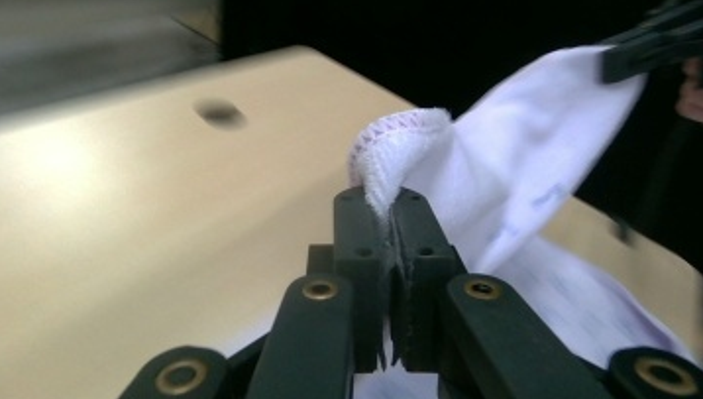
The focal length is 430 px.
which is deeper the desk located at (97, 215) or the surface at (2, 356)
The desk located at (97, 215)
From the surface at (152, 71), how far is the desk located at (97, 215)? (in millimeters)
Around 1566 mm
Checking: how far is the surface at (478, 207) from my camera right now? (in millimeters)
Around 200 mm
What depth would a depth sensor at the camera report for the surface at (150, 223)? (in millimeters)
Around 340 mm
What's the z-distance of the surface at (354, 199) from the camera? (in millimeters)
Around 113 mm
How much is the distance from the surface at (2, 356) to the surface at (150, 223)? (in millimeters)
Around 130 mm
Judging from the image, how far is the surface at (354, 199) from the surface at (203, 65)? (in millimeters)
Around 1915 mm
